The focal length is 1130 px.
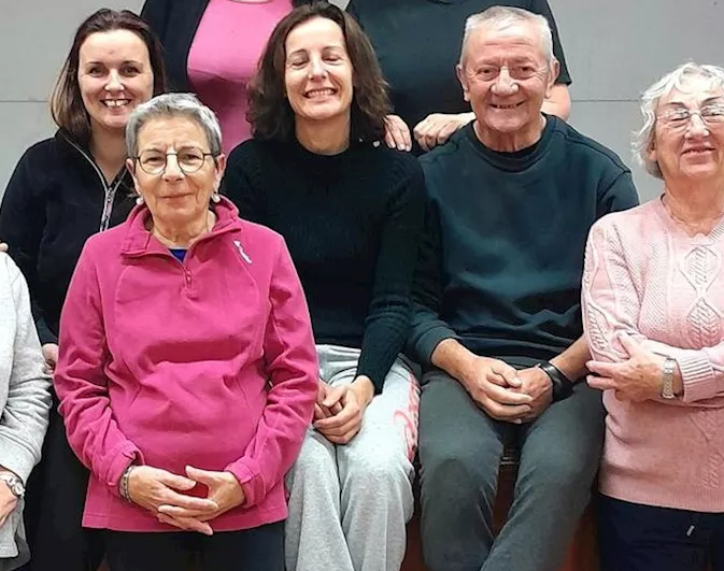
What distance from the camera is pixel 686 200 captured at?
6.26 feet

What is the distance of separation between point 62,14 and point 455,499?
419 centimetres

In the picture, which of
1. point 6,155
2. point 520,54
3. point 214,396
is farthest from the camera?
point 6,155

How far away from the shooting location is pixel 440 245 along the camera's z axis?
2.12m

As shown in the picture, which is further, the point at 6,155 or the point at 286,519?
the point at 6,155

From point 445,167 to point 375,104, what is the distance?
18cm

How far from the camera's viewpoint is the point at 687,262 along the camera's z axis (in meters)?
1.86

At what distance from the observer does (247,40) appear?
2.46 metres

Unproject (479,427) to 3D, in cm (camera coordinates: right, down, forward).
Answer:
(20, 24, 194)

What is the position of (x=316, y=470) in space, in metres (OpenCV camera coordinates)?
(-0.07, 0.30, 1.83)

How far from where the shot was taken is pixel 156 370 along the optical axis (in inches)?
67.5

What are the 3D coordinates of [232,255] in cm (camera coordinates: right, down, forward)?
(-20, -5, 178)

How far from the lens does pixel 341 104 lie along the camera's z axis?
2029 mm

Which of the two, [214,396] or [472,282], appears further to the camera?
[472,282]

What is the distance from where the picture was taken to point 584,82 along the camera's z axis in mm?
5726

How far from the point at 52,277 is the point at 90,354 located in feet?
1.27

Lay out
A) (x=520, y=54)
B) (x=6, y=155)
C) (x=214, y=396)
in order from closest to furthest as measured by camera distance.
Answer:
(x=214, y=396), (x=520, y=54), (x=6, y=155)

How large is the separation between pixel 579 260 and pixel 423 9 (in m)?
0.71

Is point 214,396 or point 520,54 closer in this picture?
point 214,396

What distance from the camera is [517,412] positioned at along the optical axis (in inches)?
77.1

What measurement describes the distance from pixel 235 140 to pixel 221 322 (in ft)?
2.70

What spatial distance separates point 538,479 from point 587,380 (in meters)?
0.18

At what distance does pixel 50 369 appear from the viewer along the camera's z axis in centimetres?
186
